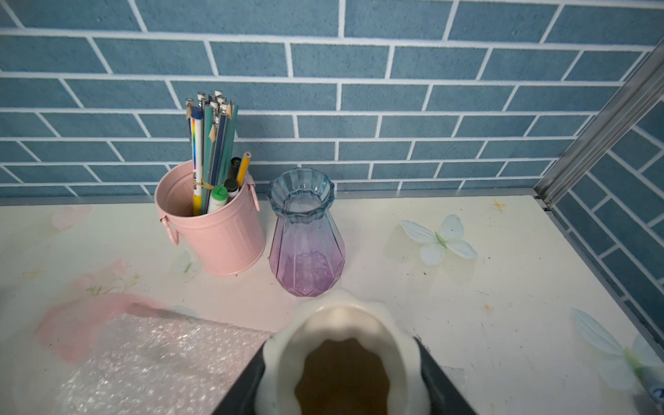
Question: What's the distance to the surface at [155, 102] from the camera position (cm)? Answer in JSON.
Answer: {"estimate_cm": 31.6}

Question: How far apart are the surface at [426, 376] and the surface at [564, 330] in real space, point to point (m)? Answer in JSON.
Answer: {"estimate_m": 0.363}

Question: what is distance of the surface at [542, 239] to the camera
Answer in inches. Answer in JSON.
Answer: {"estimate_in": 15.3}

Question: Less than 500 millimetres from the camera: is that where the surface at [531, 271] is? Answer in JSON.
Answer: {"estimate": true}

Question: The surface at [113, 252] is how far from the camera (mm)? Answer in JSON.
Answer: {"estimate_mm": 339}

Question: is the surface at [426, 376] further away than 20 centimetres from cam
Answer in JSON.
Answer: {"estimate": false}

